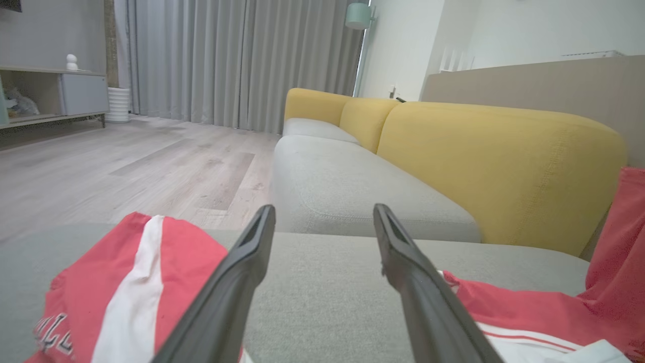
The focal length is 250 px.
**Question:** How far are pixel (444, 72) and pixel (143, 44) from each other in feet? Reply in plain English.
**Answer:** From pixel (444, 72) to pixel (143, 44) it is 11.3ft.

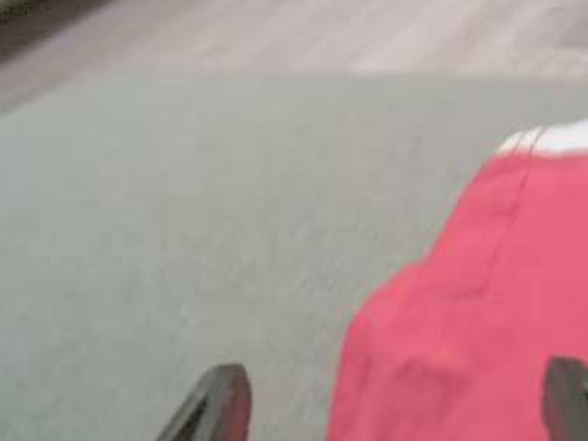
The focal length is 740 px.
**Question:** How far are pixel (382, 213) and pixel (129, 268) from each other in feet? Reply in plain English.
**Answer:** From pixel (382, 213) to pixel (129, 268) it is 0.3ft.

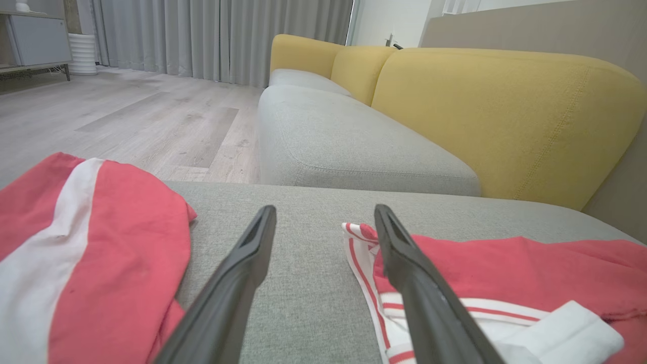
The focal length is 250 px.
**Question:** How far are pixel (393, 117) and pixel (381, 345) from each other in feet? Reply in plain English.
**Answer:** From pixel (393, 117) to pixel (381, 345) it is 4.1ft.

